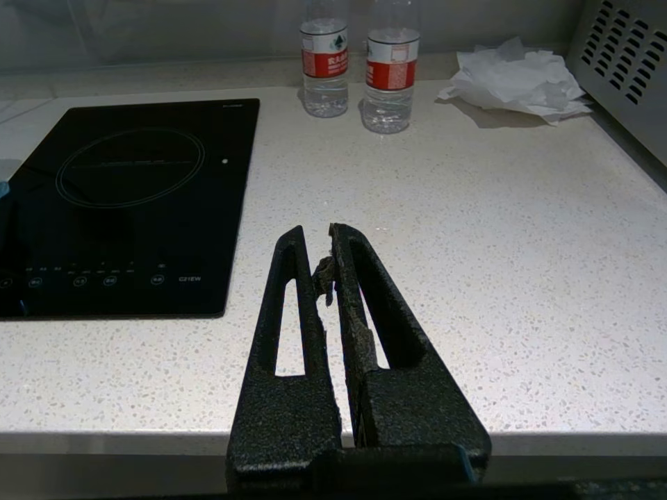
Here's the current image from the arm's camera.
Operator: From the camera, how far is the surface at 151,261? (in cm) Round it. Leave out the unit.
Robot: 43
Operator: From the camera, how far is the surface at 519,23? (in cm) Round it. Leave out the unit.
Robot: 73
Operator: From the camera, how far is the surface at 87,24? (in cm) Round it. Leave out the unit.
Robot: 68
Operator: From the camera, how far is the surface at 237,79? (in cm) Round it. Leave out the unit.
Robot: 73
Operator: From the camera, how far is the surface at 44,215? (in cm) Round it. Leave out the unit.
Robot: 49
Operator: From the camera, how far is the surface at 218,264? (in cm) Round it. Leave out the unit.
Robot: 43
